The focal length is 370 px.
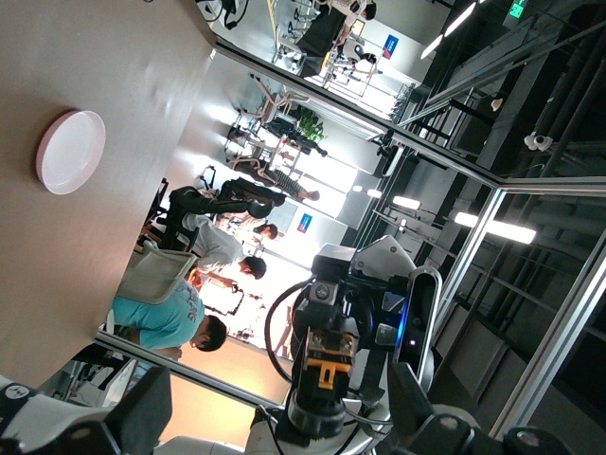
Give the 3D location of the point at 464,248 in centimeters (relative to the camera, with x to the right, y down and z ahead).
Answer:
(59.2, 6.5, 136.7)

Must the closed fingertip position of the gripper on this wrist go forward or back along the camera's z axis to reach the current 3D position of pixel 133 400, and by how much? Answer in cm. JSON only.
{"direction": "back", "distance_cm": 4.3}

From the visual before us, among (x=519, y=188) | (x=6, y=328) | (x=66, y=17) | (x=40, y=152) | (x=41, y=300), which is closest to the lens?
(x=66, y=17)

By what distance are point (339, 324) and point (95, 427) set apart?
0.25 metres

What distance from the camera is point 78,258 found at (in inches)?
38.49

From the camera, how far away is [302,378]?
32.6cm

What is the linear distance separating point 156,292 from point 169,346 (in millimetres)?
388

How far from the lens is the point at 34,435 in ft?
2.24

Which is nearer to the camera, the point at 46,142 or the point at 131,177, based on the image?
the point at 46,142

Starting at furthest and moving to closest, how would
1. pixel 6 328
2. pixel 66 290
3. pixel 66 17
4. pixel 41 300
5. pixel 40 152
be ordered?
pixel 66 290
pixel 41 300
pixel 6 328
pixel 40 152
pixel 66 17

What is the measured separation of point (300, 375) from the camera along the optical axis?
1.076ft

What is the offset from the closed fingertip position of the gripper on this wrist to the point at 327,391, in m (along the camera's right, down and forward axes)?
(0.029, 0.078, 0.156)

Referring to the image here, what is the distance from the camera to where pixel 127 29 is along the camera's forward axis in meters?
0.76

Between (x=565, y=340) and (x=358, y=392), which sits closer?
(x=358, y=392)

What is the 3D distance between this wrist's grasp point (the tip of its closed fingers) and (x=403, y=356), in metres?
0.21

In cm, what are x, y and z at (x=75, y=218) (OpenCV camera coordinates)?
(-55.6, -3.1, 87.7)

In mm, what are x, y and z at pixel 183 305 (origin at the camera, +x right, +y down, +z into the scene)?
(-690, 417, 2057)

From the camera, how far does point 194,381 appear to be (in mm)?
1368

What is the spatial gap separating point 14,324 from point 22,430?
0.25 m

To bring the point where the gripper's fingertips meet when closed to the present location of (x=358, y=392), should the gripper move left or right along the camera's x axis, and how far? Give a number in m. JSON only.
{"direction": "right", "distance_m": 0.064}

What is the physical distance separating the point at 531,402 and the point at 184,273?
161.9 cm

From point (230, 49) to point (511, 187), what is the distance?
3.448 ft

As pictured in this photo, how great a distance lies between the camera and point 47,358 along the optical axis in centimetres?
106.1

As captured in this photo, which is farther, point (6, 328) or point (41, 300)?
point (41, 300)

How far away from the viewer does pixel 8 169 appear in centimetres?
60.9

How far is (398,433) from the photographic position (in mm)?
135

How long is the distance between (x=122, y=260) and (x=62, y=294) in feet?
1.09
